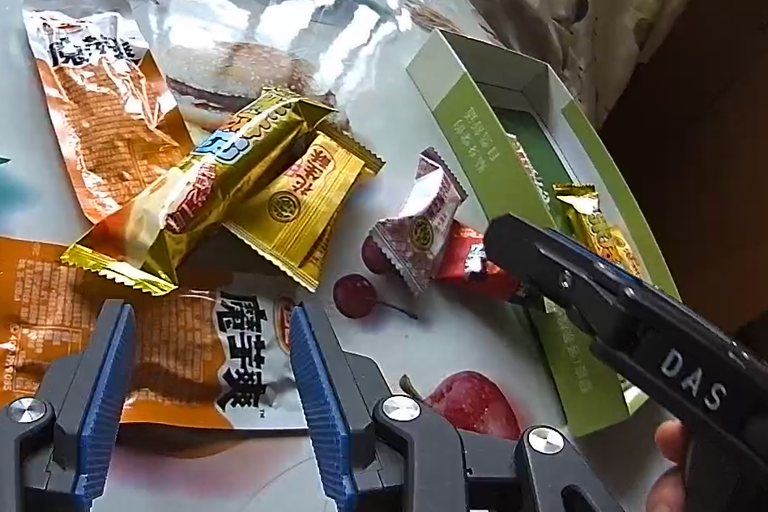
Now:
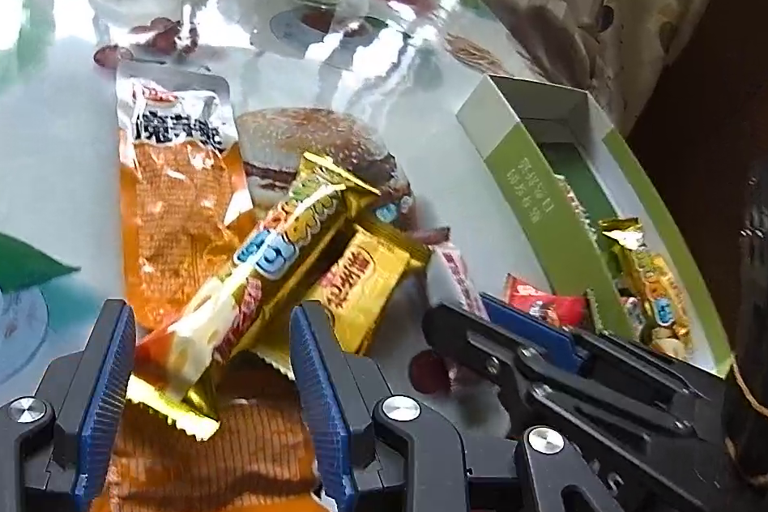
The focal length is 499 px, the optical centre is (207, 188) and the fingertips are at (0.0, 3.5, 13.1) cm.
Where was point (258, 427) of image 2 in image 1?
[164, 318]
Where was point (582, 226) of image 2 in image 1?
[531, 182]
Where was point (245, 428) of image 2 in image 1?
[150, 316]
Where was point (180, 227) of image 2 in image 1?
[114, 134]
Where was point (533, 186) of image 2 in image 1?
[479, 136]
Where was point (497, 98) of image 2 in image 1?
[446, 51]
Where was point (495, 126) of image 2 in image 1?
[443, 77]
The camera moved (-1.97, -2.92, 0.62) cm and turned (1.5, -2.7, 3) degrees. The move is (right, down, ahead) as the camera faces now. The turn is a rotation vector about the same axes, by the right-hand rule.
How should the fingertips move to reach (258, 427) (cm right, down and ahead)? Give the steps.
Match in image 1: (164, 318)
Lens distortion: too large to triangulate
Estimated depth ≈ 14.0 cm
Right of the camera ≈ 1.6 cm
Down from the camera ≈ 7.3 cm
Offset = (right, down, depth) - fingertips = (1.6, 7.3, 14.0) - (0.0, 3.5, 13.1) = (1.6, 3.8, 0.9) cm
Between the fingers? no
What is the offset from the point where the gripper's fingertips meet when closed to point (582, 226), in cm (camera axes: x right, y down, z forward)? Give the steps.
Match in image 1: (531, 182)
Lens distortion: too large to triangulate
Estimated depth ≈ 19.8 cm
Right of the camera ≈ 18.9 cm
Down from the camera ≈ 1.9 cm
Offset = (right, down, depth) - fingertips = (18.9, 1.9, 19.8) - (0.0, 3.5, 13.1) = (18.9, -1.6, 6.7) cm
Between the fingers? no
